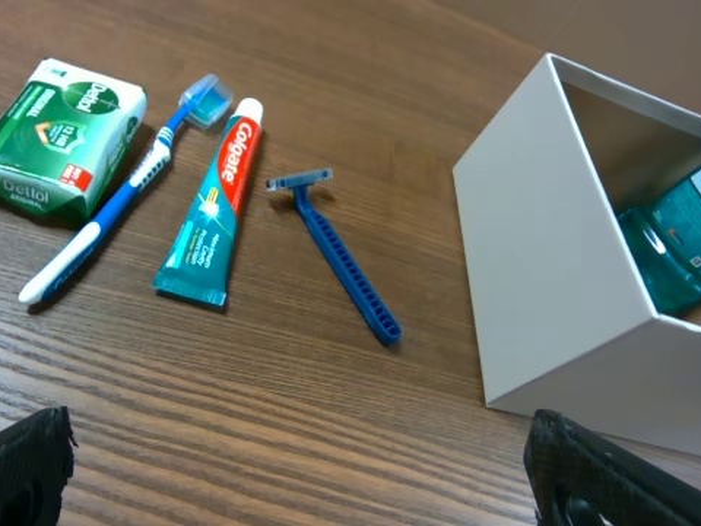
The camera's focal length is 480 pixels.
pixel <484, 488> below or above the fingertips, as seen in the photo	below
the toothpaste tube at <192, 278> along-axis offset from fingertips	13 cm
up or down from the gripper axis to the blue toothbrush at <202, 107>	up
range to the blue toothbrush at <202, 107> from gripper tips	25 cm
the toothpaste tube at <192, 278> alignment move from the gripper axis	5 cm left, 3 cm down
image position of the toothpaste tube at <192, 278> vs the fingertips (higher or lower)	higher
